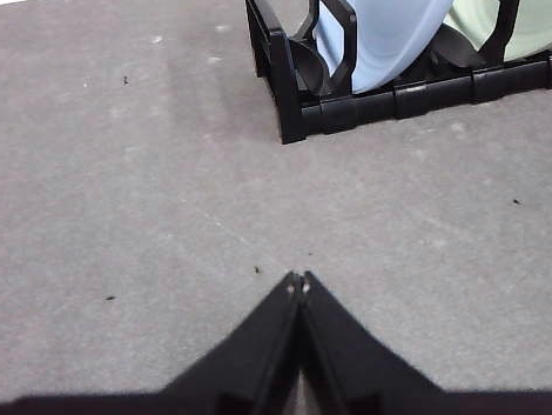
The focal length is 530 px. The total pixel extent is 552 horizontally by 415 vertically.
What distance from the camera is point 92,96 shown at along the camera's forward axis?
0.433m

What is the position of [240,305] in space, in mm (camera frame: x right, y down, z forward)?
(-17, 46, 254)

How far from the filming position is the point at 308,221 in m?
0.293

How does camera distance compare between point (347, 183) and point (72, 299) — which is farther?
point (347, 183)

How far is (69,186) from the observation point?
1.122 ft

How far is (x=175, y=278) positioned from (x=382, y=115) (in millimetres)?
181

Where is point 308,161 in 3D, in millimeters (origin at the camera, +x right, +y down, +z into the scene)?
(20, -29, 336)

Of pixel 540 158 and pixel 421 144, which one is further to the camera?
pixel 421 144

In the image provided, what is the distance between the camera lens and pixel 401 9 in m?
0.345

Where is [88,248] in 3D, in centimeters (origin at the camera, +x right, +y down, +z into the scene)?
(-10.1, 2.2, 29.6)

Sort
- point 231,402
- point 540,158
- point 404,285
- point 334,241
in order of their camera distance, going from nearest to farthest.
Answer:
point 231,402 → point 404,285 → point 334,241 → point 540,158

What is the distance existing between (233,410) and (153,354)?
18.8 centimetres

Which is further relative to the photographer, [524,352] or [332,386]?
[524,352]

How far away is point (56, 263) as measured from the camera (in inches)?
11.42

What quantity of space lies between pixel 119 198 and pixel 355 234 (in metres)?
0.146

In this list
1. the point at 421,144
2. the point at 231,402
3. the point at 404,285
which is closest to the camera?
the point at 231,402

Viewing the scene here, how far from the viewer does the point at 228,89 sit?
1.384 ft

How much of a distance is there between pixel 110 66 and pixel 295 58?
0.579 ft

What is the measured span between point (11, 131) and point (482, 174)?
0.333 metres

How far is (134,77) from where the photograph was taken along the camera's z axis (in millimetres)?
455

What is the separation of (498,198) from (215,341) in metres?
0.170

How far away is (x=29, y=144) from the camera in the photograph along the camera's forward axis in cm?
38.7

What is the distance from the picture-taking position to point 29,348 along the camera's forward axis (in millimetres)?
250
